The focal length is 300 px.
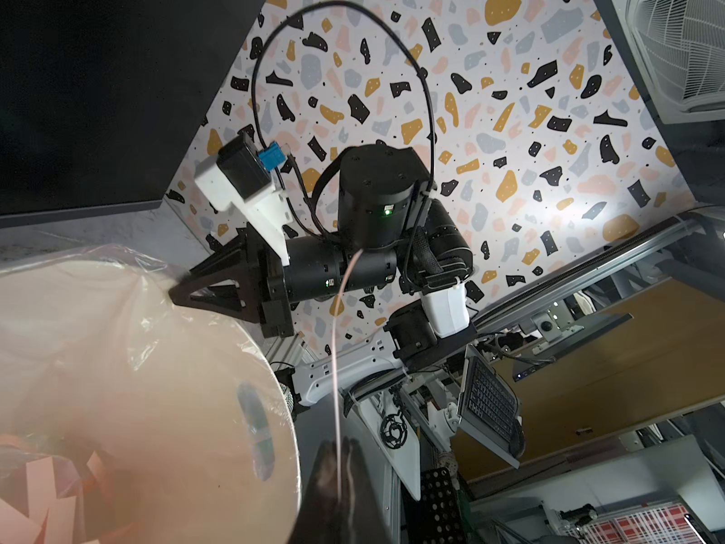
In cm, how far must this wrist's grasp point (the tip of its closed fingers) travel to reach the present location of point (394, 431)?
91.1

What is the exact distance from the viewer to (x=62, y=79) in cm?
21.6

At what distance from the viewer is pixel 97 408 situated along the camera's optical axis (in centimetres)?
28.7

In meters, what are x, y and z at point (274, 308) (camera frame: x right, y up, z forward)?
(-0.075, -0.029, 0.252)

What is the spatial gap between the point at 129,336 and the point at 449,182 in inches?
25.73

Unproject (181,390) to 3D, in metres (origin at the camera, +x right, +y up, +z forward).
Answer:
(-0.178, -0.108, 0.284)

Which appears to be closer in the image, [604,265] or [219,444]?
[219,444]

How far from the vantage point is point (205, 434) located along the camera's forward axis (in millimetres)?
291

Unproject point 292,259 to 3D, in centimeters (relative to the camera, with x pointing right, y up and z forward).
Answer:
(-6.2, 0.9, 26.4)

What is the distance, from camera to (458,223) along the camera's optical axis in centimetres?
73.4

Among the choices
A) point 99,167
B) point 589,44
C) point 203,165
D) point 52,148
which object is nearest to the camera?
point 203,165

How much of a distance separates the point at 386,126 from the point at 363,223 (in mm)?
521

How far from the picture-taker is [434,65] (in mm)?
643

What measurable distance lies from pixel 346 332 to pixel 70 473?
0.62 m

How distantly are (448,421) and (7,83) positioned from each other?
1315 millimetres

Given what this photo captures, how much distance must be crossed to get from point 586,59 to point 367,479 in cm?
80.6

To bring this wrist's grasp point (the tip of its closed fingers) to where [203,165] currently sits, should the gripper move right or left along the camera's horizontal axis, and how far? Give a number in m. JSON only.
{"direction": "left", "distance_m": 0.108}

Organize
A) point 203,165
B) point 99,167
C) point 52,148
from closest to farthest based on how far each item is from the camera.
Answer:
point 203,165, point 52,148, point 99,167

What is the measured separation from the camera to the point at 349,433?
78.2 cm

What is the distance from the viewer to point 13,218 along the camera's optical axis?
25.2 cm

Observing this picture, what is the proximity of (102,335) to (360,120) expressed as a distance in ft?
2.01

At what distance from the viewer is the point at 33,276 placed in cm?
16.8

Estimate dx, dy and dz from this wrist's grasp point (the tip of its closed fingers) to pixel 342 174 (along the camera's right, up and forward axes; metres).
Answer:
(-0.009, 0.120, 0.132)

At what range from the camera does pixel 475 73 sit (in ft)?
2.11

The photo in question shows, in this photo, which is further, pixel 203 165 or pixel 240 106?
pixel 240 106

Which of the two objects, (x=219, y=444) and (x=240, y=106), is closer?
(x=219, y=444)

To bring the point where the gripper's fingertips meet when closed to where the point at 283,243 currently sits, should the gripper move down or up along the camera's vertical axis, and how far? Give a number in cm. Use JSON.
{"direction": "up", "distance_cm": 7.5}
